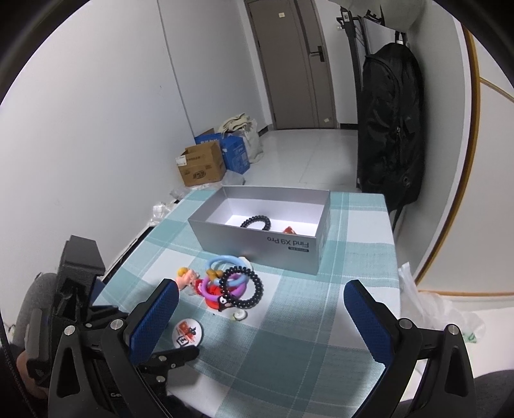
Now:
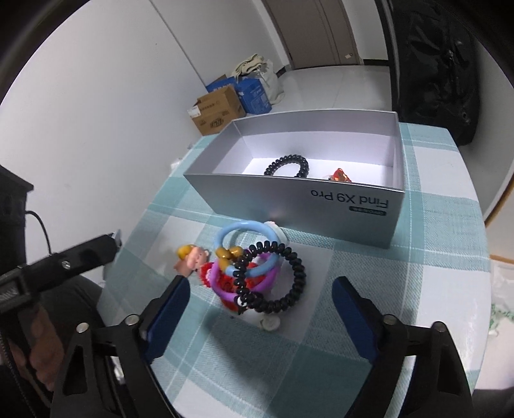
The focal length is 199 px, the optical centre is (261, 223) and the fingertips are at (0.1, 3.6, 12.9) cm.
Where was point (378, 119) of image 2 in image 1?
[318, 194]
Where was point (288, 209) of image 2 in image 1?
[253, 248]
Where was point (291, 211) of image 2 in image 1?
[255, 250]
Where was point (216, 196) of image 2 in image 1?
[207, 237]
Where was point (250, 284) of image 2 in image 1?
[228, 291]
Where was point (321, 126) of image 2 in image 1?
[281, 198]
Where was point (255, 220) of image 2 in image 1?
[232, 255]
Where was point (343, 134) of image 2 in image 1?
[294, 204]
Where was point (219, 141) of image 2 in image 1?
[212, 200]
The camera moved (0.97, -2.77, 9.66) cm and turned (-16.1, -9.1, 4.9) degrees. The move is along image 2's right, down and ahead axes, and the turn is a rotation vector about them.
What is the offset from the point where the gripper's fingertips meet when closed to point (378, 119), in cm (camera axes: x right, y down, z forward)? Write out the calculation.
Same point in image 1: (318, 194)
Lens distortion: too large to triangulate
Depth by eye: about 13.4 cm
Right of the camera: about 10.2 cm
Down from the camera: about -9.1 cm
From the fingertips = (right, down, depth) - fingertips = (10.2, -9.1, 13.4) - (0.1, 3.6, 12.9) = (10.1, -12.7, 0.5) cm
Between the fingers? no
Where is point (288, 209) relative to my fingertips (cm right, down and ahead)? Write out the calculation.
Same point in image 1: (253, 248)
Lens distortion: too large to triangulate
Depth by eye: about 14.7 cm
Right of the camera = (x - centre x) * depth / focal length = (288 - 261) * 14.7 / 199 = 2.0 cm
Down from the camera = (y - centre y) * depth / focal length = (209 - 223) * 14.7 / 199 = -1.0 cm
From the fingertips = (right, down, depth) - fingertips = (2.0, -1.0, 14.7) - (0.1, 3.6, 12.9) = (1.9, -4.6, 1.8) cm
Between the fingers? no
